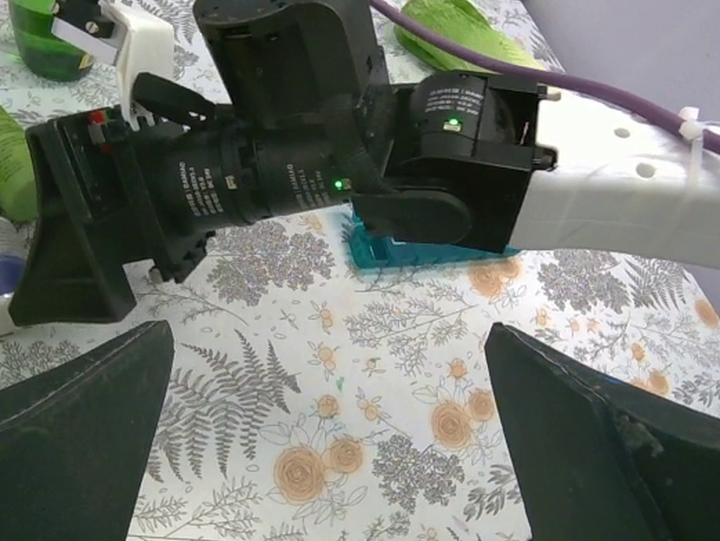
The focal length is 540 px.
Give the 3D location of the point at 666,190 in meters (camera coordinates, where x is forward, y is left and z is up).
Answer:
(0.232, -0.128, 0.034)

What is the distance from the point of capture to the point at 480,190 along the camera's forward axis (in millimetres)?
242

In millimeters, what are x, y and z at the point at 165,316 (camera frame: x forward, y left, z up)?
(406, 149, -35)

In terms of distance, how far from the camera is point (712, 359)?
2.273 ft

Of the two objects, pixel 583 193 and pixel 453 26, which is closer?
pixel 583 193

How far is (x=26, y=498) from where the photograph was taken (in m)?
0.078

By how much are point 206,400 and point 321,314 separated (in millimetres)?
124

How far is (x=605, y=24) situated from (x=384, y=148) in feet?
2.544

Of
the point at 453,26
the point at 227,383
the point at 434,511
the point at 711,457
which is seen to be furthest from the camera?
the point at 453,26

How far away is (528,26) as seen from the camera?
2.940 ft

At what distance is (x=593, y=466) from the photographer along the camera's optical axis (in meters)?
0.092

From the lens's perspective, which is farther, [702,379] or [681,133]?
[702,379]

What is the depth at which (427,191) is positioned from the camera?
9.48 inches

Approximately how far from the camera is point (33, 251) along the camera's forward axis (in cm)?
26.7

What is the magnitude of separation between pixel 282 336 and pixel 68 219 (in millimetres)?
215

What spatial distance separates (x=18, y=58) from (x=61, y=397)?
1.579 ft

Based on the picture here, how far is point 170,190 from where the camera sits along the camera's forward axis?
277 mm

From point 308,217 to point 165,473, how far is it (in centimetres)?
25.6

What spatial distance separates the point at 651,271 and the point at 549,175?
1.890 ft

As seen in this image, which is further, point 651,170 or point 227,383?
point 227,383

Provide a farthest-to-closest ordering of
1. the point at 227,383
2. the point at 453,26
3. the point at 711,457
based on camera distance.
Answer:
the point at 453,26
the point at 227,383
the point at 711,457

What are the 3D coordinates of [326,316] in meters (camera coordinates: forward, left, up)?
(0.471, 0.029, -0.039)

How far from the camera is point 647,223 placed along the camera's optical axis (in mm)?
245
